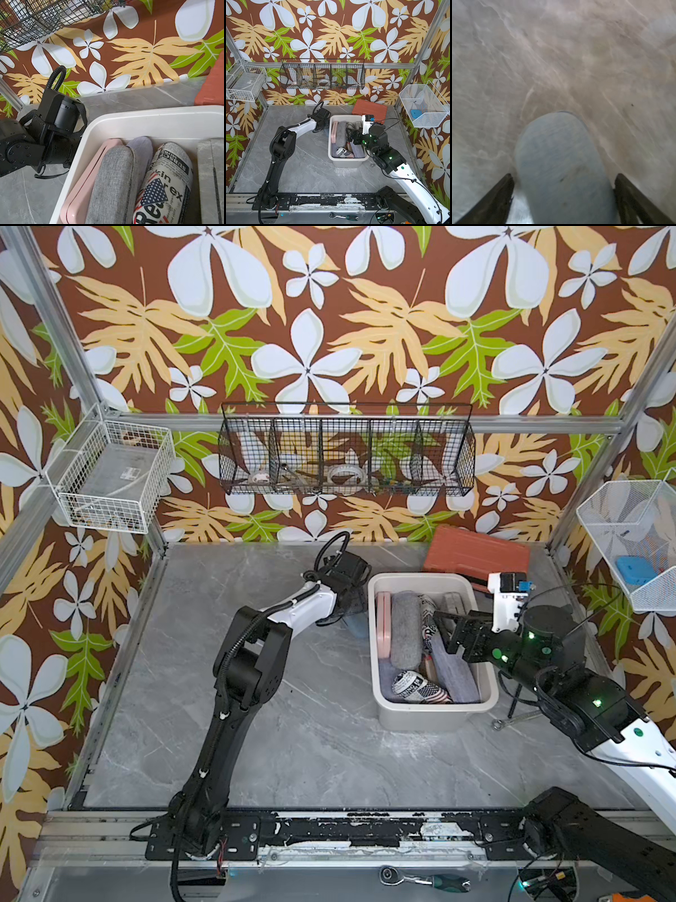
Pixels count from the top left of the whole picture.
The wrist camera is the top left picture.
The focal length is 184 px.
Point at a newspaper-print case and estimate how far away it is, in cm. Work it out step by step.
Pixel: (165, 182)
Edge pixels: (142, 184), (188, 197)
Size in pixels = √((188 - 142)² + (197 - 184)²) = 48 px
True size ≈ 6.3 cm
Distance = focal length · true size / size in pixels = 184 · 6.3 / 48 = 24.2 cm
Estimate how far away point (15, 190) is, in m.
0.583
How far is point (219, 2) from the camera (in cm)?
39.9
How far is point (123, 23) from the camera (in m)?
0.496
